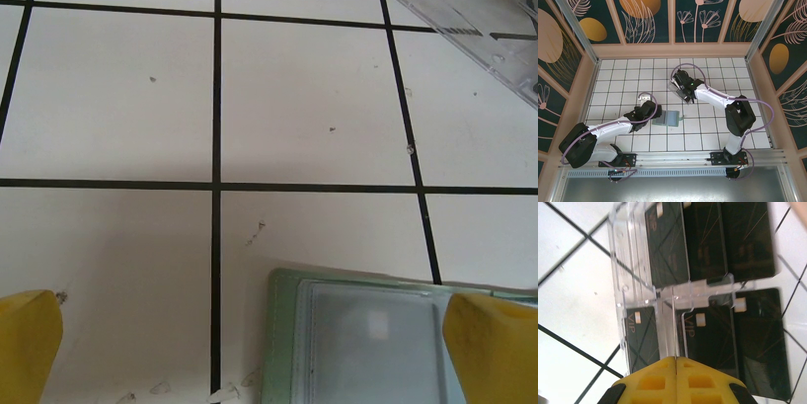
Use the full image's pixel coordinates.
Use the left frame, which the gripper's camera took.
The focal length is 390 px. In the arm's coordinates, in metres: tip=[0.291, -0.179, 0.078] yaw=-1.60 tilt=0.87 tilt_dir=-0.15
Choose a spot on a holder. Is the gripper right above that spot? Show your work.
Holder: pixel (358, 335)
Where the gripper would land: (225, 320)
Error right in the image ≈ 0.055 m
Error up in the image ≈ -0.006 m
Image right, in the arm's axes = (cos(yaw), sin(yaw)) = (cos(-1.60), sin(-1.60)) = (-0.029, -1.000)
Image up, in the arm's axes = (-sin(yaw), cos(yaw)) = (1.000, -0.029)
Move = error right * image right + error up * image up = 0.055 * (-0.029, -1.000) + (-0.006) * (1.000, -0.029) = (-0.008, -0.055) m
Target = tip + move = (0.291, -0.179) + (-0.008, -0.055) = (0.283, -0.234) m
Length of the move = sqrt((-0.008)^2 + (-0.055)^2) = 0.056 m
Lined up (within 0.02 m)? 0.056 >= 0.02, so no
